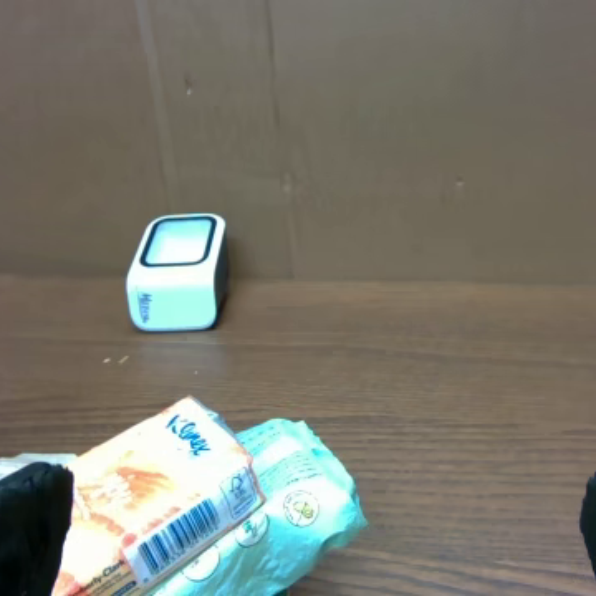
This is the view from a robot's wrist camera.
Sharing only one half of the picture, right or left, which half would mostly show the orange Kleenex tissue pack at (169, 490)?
left
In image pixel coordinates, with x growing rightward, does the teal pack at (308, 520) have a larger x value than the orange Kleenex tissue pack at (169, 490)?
yes
